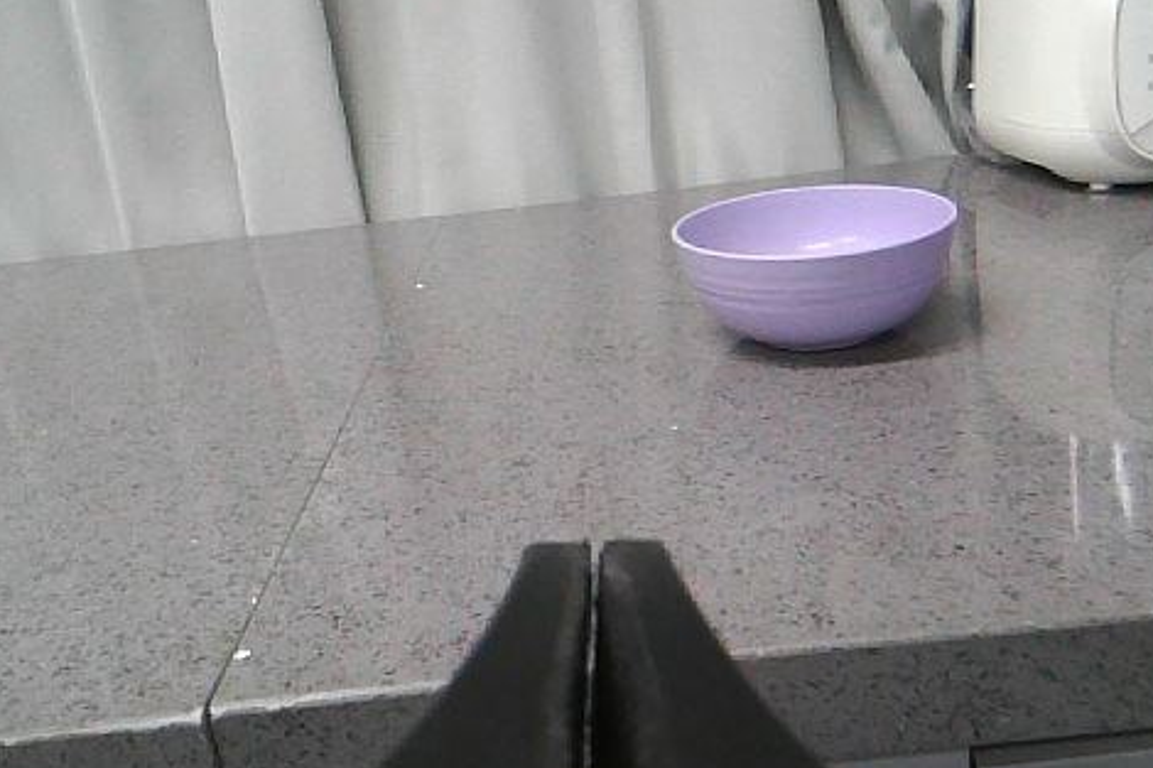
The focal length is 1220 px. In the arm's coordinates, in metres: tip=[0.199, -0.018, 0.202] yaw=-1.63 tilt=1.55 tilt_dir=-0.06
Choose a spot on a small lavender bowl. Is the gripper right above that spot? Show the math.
Small lavender bowl: pixel (808, 266)
Spot straight below the gripper: below the image
Offset right in the image ≈ 0.090 m
Offset up in the image ≈ 0.398 m
Image right, in the arm's axes = (cos(yaw), sin(yaw)) = (cos(-1.63), sin(-1.63)) = (-0.059, -0.998)
Image up, in the arm's axes = (-sin(yaw), cos(yaw)) = (0.998, -0.059)
Move = offset right × image right + offset up × image up = 0.090 × (-0.059, -0.998) + 0.398 × (0.998, -0.059) = (0.392, -0.113) m
New position = tip + move = (0.199, -0.018) + (0.392, -0.113) = (0.591, -0.131) m
Length of the move = √(0.392² + (-0.113)²) = 0.408 m
Lined up (within 0.02 m)? 0.408 ≥ 0.02, so no
